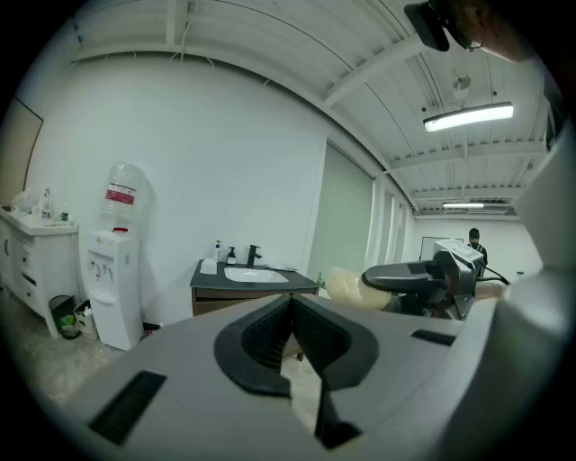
Which is nearer to us in this shot, the faucet at (254, 256) or the dark vanity at (247, 286)? The dark vanity.
Which is nearer to us in this shot, pixel (221, 156) or pixel (310, 276)? Pixel (221, 156).
Which is nearer to us in this shot, pixel (256, 186) or pixel (213, 223)? Pixel (213, 223).
Which is nearer to us in this shot, pixel (250, 133) or pixel (323, 227)? Pixel (250, 133).
please estimate depth for pixel (406, 186)
A rough figure will do. Around 2.93 m.
